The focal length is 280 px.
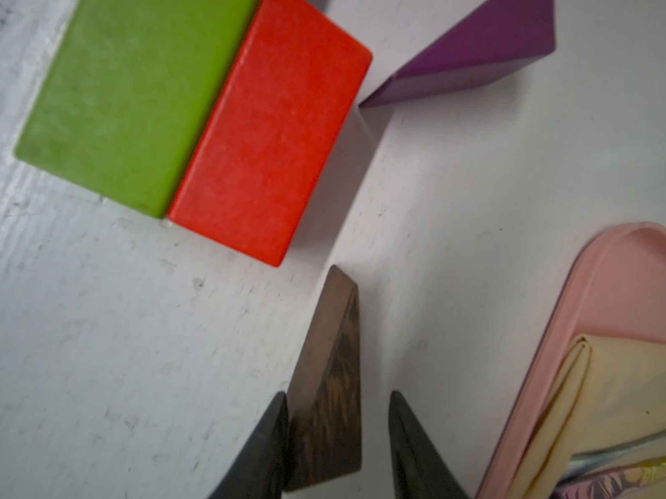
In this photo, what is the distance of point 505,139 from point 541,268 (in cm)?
6.3

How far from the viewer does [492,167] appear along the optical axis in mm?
122

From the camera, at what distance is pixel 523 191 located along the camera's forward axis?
0.421 ft

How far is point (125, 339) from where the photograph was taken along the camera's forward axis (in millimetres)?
96

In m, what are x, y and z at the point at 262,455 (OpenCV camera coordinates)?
(-0.017, 0.047, 0.069)

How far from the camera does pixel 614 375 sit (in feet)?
0.412

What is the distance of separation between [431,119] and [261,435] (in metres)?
0.117

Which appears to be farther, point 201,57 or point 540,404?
point 540,404

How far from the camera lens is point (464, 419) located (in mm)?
140

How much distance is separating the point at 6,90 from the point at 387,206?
12.0 centimetres

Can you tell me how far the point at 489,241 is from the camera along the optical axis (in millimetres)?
128

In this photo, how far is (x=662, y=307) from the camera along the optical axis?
0.162 metres

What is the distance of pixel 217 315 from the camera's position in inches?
4.02

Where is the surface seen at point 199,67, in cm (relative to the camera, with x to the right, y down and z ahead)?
(-3.0, -3.8, 6.4)

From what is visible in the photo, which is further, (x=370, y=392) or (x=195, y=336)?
(x=370, y=392)

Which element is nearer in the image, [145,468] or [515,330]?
[145,468]

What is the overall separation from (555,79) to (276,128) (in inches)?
5.29

